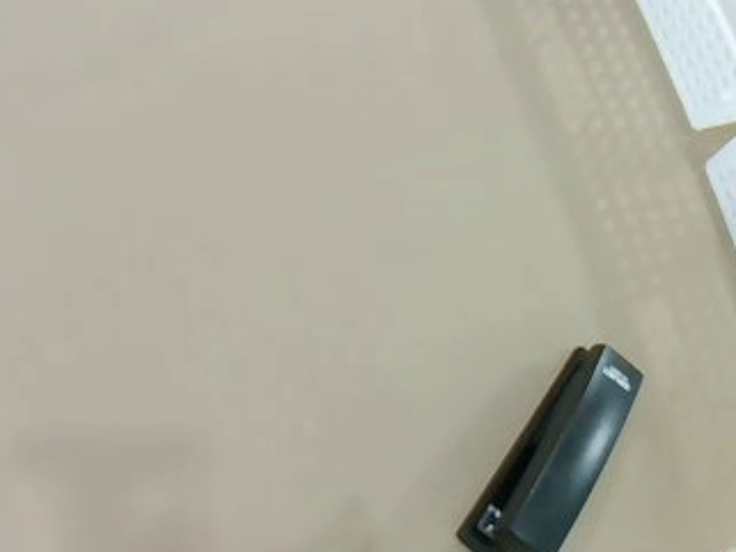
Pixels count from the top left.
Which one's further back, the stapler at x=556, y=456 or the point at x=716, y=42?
The point at x=716, y=42, it's more distant.
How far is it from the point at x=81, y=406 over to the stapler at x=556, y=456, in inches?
I'd say 8.8 in.
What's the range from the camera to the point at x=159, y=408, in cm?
Somewhere near 38.2 cm.
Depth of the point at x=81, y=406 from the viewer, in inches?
14.7 in.
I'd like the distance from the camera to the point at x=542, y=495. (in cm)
Looks like 35.9 cm.
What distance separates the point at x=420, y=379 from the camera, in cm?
Close to 41.0 cm.
